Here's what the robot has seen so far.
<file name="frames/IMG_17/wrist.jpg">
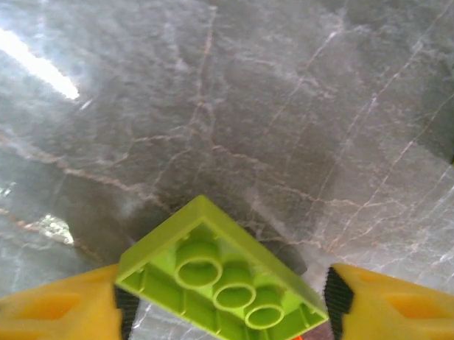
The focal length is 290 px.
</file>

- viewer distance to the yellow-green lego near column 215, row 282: 0.082 metres
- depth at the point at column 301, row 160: 0.079 metres
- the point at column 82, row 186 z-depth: 0.075 metres
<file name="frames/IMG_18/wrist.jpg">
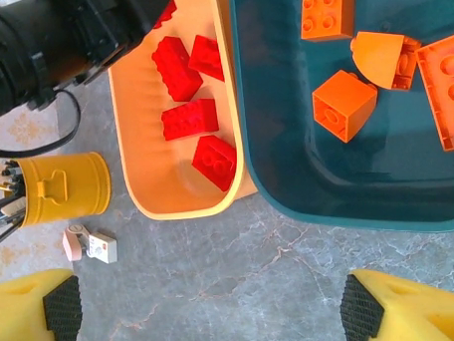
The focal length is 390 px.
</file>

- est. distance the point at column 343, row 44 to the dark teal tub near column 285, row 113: 0.065 metres
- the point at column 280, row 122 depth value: 0.290 metres
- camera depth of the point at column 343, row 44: 0.280 metres
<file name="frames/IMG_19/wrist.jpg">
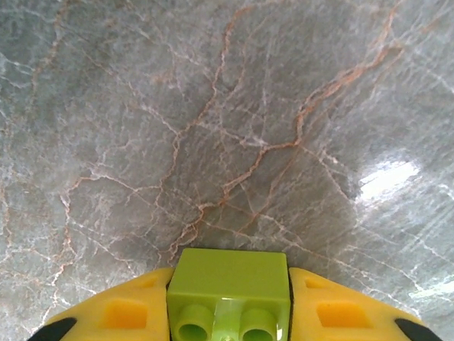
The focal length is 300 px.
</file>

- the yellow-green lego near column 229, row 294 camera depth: 0.074 metres
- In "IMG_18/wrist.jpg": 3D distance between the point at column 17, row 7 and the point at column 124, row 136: 0.187 metres
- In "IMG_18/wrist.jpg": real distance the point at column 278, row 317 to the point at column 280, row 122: 0.178 metres
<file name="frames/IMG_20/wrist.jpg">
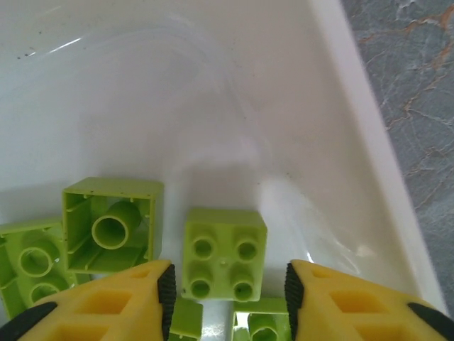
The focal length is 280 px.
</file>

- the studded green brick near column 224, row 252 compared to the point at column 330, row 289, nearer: The point at column 330, row 289
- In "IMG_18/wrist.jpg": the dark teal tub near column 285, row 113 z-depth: 0.294 metres
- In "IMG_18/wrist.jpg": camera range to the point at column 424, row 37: 0.243 metres
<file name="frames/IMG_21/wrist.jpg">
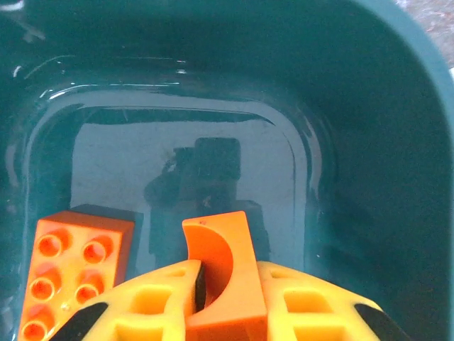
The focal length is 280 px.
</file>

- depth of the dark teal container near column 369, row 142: 0.100 metres
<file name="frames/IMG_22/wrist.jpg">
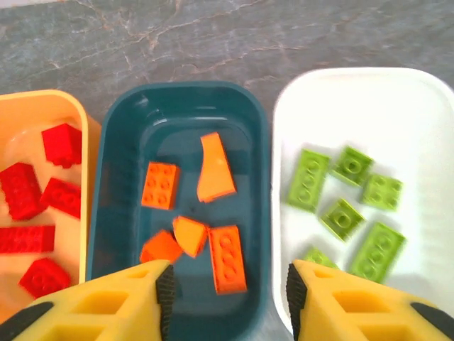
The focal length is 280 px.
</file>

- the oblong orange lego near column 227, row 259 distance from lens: 0.288 metres
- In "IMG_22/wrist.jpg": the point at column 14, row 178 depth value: 0.324 metres
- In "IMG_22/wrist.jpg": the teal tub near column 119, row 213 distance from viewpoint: 0.295 metres
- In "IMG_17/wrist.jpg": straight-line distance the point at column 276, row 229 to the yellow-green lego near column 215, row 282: 0.024 metres
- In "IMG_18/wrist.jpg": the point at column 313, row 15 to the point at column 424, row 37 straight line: 0.074 metres
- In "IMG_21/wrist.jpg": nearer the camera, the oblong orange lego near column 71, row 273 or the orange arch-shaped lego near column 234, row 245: The orange arch-shaped lego
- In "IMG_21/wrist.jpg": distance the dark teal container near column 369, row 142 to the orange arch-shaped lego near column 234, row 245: 0.063 metres
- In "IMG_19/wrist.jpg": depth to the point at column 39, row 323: 0.119 metres
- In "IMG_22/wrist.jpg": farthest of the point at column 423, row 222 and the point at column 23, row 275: The point at column 23, row 275
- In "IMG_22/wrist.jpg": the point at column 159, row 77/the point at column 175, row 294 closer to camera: The point at column 175, row 294
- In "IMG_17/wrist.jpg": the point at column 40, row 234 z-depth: 0.082 metres
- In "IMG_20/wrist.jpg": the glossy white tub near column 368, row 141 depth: 0.125 metres
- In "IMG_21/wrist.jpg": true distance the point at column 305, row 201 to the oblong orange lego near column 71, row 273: 0.102 metres
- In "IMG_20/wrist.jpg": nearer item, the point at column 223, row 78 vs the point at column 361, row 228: The point at column 223, row 78
